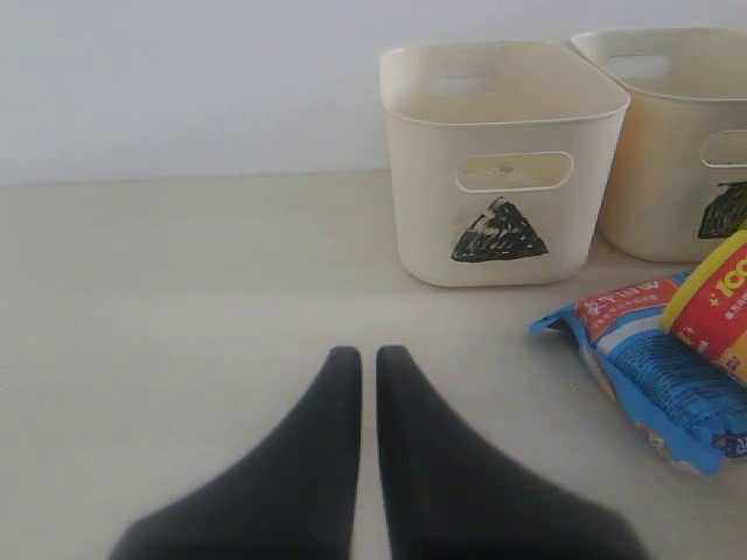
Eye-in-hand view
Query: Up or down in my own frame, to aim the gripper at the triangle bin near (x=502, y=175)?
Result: Down.
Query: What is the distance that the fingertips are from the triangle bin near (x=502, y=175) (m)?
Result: About 0.400 m.
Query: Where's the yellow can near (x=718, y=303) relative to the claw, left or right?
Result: Right.
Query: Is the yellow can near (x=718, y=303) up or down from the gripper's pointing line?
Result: Down.
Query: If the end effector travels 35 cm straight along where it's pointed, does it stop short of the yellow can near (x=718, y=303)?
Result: No.
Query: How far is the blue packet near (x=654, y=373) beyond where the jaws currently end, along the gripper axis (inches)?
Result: About 6.6 in.
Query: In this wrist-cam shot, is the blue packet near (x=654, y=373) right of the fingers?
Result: Yes.
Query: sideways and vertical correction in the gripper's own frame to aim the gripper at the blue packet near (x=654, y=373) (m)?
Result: 0.150 m right, 0.097 m down.
